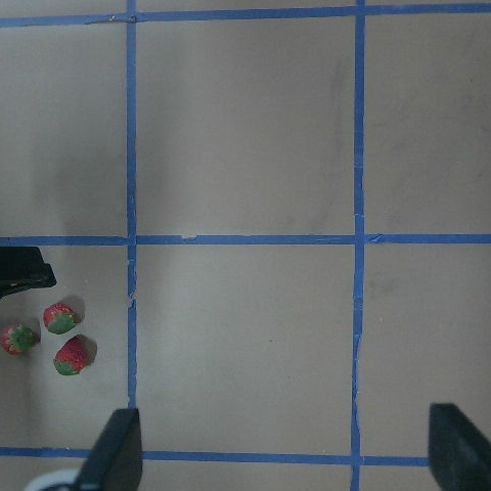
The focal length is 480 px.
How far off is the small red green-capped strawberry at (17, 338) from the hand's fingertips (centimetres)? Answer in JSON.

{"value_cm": 42.4}

